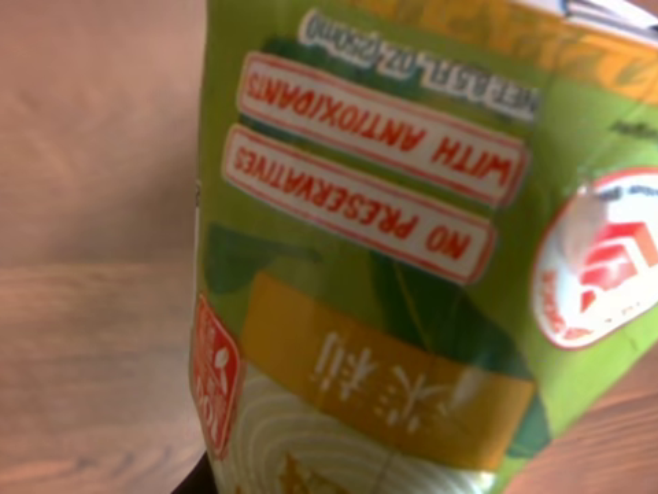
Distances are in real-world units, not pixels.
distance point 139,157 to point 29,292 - 5.3 in
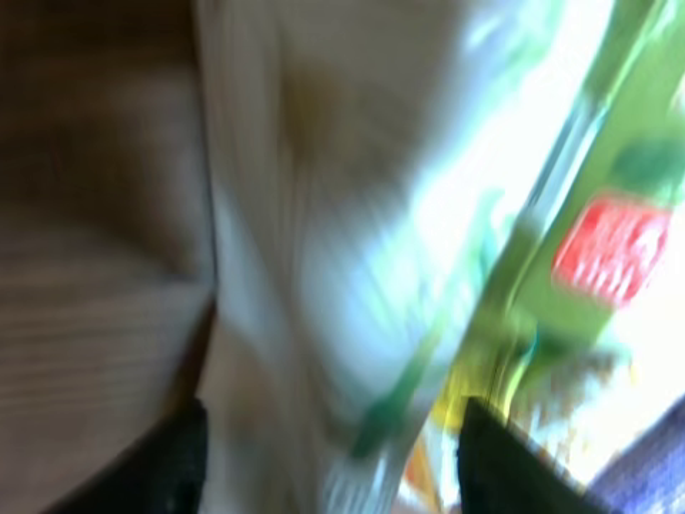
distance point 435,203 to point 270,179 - 1.2 in
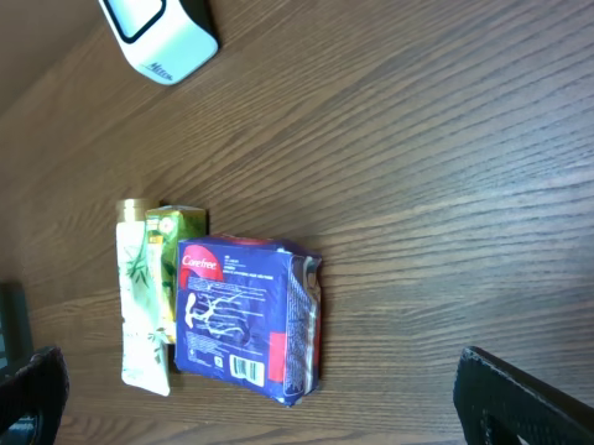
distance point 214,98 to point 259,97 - 2.3 in
